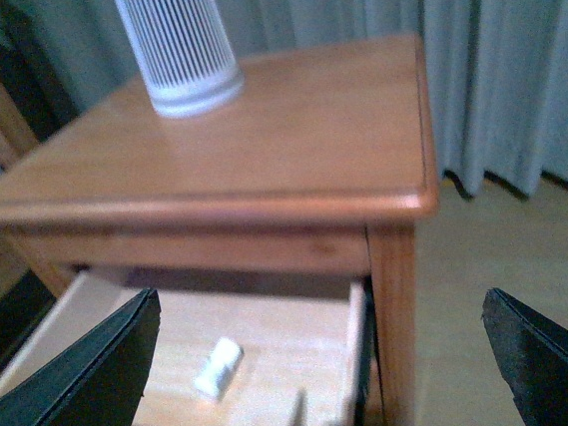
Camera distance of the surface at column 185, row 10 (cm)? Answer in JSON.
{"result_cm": 44}
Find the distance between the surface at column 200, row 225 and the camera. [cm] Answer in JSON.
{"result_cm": 36}
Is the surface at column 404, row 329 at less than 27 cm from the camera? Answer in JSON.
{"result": false}
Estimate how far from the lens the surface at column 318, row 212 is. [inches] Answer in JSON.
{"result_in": 12}
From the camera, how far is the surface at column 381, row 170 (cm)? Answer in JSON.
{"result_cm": 31}
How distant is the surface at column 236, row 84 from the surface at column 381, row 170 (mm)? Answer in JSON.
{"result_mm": 279}
